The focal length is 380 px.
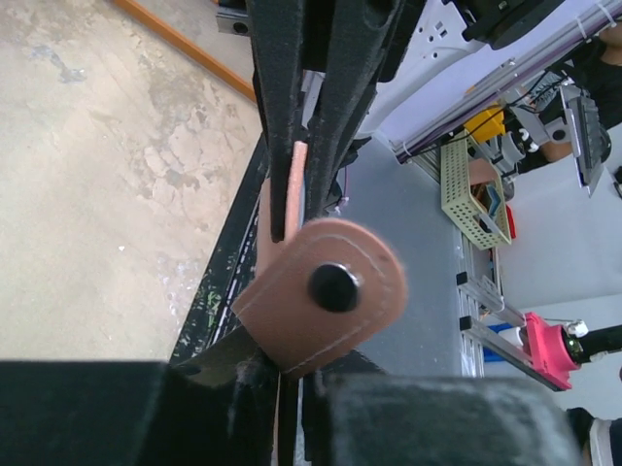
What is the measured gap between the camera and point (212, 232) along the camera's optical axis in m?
0.501

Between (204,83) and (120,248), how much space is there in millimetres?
318

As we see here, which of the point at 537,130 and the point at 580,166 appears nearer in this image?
the point at 580,166

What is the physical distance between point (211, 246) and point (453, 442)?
18.81 inches

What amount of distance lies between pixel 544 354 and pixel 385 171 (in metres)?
0.595

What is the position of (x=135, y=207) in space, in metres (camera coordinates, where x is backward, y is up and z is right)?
(-0.444, 0.034, -0.213)

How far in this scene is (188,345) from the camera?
421 mm

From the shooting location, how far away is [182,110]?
21.60 inches

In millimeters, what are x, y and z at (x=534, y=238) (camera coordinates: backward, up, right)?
(-3011, -16, 1752)

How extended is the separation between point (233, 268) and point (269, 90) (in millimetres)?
410

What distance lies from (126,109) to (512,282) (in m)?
3.129

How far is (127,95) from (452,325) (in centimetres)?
71.7

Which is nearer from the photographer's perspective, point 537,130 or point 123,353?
point 123,353

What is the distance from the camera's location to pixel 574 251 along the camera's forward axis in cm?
270.5

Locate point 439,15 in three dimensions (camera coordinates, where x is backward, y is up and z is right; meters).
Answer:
(-0.413, 0.244, 0.137)

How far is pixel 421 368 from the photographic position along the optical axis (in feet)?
2.180

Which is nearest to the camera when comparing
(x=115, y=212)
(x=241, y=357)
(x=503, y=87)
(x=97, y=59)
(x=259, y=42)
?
(x=241, y=357)

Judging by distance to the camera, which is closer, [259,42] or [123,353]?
[259,42]

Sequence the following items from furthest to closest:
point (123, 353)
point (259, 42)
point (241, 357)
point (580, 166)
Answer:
point (580, 166)
point (123, 353)
point (259, 42)
point (241, 357)

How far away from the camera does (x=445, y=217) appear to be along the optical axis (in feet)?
3.182

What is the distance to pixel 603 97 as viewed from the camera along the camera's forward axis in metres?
1.405

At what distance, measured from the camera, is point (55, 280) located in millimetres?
361

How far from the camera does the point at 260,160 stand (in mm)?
616
